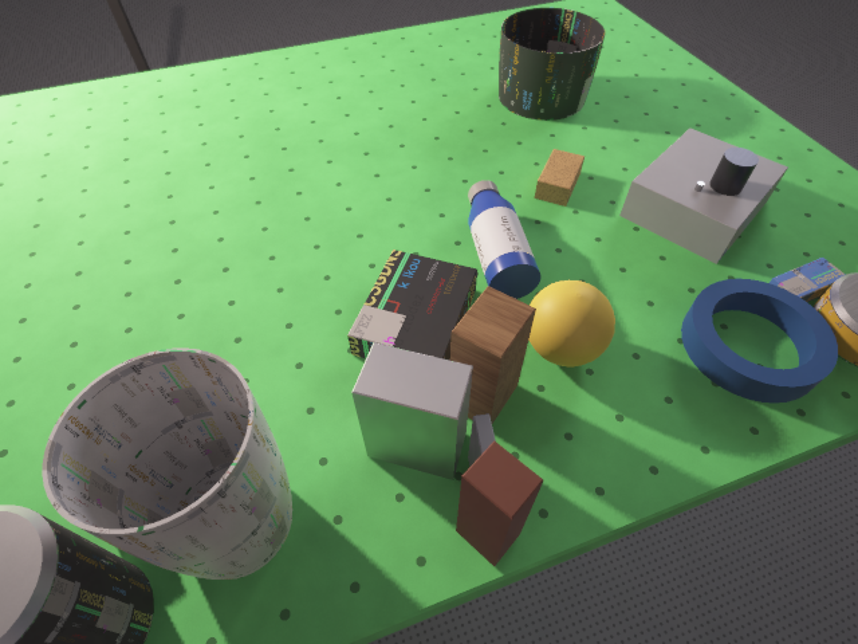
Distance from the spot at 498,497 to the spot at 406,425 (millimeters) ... 78
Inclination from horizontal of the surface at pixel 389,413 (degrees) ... 90
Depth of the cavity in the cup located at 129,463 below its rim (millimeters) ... 128
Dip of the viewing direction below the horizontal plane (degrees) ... 52
